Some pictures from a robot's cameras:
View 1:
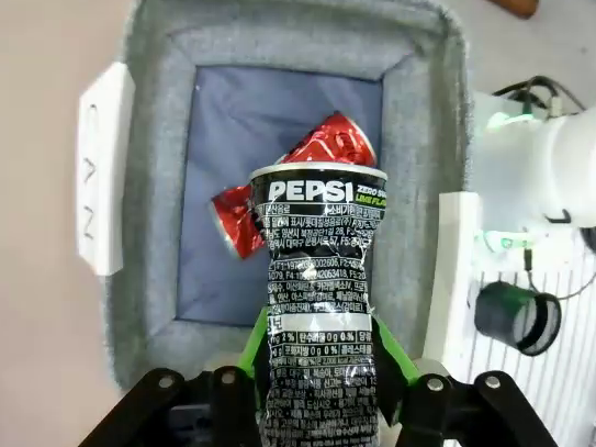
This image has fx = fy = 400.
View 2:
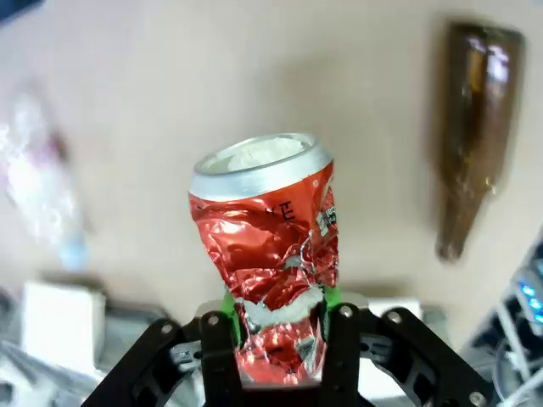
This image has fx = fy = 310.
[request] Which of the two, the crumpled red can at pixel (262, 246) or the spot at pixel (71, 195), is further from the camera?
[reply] The spot at pixel (71, 195)
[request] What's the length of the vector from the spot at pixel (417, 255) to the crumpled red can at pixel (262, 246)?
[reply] 23.1 centimeters
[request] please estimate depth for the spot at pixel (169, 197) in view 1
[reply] 30.1 centimeters
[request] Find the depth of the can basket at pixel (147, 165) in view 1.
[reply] 28.1 centimeters
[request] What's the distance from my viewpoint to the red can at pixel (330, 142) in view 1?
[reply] 27.8 centimeters
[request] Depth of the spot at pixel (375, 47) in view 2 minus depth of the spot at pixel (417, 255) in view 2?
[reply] -11.0 centimeters
